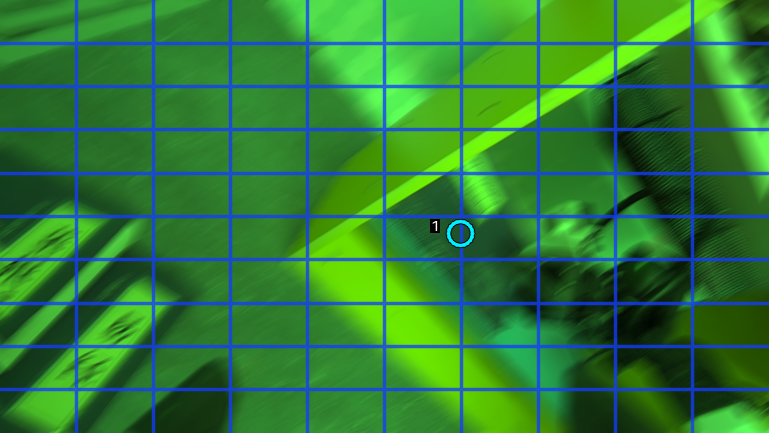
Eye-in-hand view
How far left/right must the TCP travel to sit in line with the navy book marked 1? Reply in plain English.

I'd say 72 millimeters to the right.

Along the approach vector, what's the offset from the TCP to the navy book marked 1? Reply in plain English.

About 237 millimeters.

